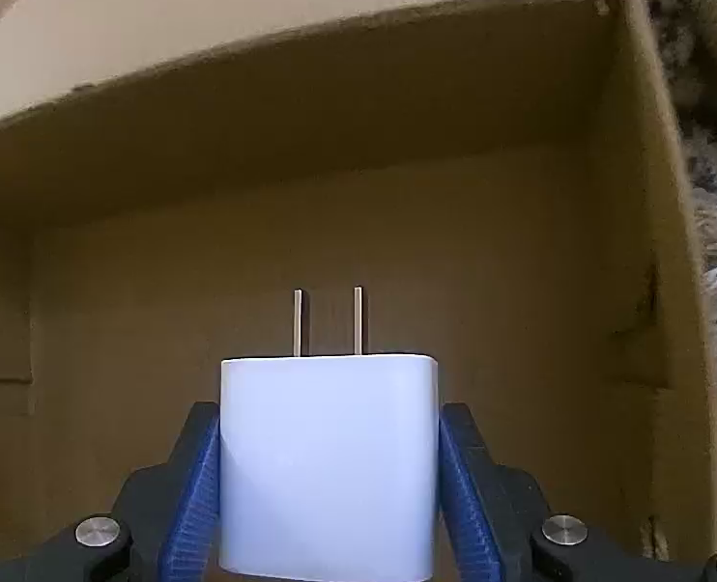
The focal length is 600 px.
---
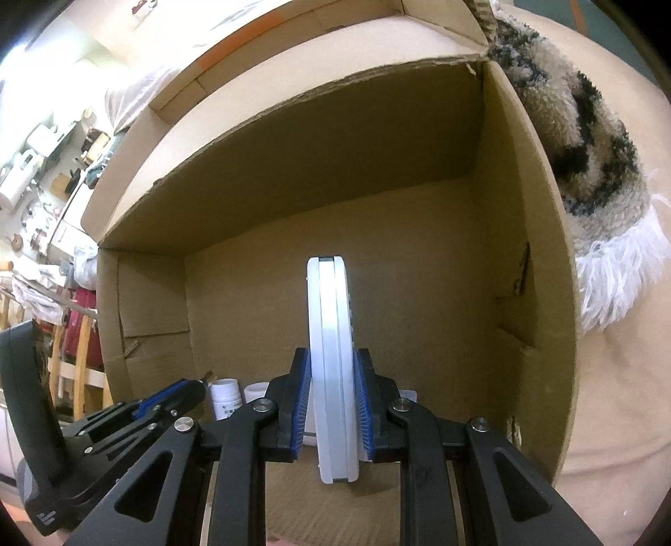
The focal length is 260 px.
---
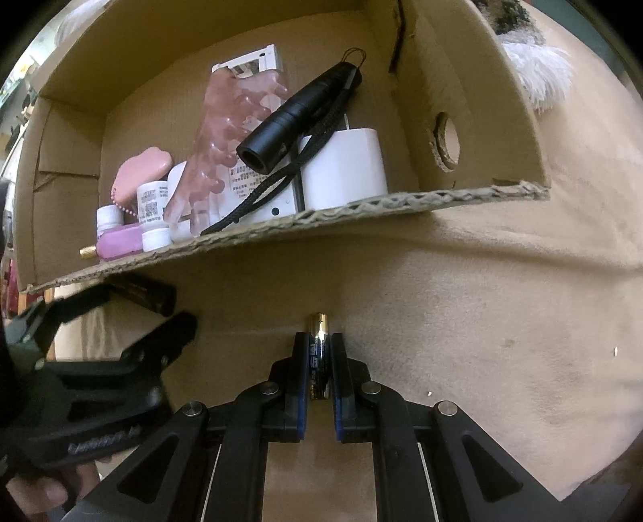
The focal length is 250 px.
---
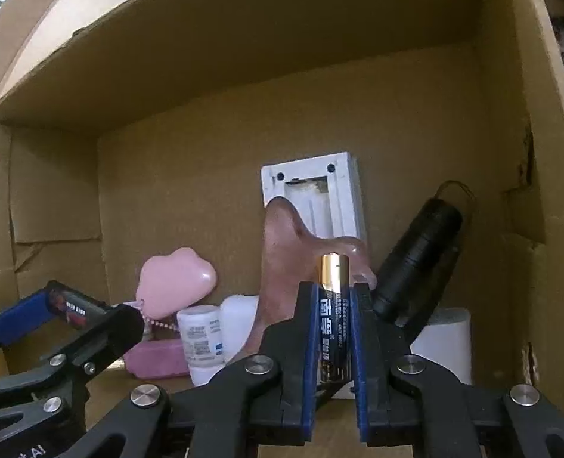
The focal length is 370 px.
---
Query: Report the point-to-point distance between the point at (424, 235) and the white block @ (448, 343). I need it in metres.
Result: Roughly 0.048 meters in a straight line.
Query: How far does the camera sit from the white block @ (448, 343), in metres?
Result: Roughly 0.138 meters from the viewpoint.
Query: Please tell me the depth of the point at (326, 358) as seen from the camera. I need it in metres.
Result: Roughly 0.109 meters from the viewpoint.
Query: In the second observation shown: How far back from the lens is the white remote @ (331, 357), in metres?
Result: The depth is 0.113 meters.
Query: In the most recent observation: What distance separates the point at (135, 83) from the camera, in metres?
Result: Depth: 0.173 meters.
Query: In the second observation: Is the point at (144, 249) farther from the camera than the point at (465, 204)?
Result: yes
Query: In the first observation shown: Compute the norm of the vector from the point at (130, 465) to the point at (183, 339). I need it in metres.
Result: Looks like 0.064 meters.
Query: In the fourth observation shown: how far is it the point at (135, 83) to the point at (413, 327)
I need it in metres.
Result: Around 0.179 meters, point to point.
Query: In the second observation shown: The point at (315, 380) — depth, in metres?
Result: 0.113 meters or so.
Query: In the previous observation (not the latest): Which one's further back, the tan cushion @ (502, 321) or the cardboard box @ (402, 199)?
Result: That's the tan cushion.
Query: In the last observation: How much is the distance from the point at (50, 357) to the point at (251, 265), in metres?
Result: That's roughly 0.118 meters.
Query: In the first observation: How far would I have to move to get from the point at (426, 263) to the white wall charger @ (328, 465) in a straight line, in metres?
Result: The distance is about 0.134 meters.
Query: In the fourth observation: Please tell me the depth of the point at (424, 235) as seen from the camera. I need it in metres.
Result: It's about 0.142 meters away.
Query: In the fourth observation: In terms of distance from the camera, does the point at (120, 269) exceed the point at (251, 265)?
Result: yes
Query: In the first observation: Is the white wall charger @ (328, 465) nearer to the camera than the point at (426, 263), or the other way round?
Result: It looks like the white wall charger @ (328, 465) is nearer.
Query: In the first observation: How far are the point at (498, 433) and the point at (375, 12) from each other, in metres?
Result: Close to 0.150 meters.
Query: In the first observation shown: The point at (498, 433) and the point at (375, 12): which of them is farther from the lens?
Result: Farther: the point at (498, 433)
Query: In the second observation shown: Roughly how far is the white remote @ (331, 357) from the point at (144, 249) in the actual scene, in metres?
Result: The distance is about 0.194 meters.
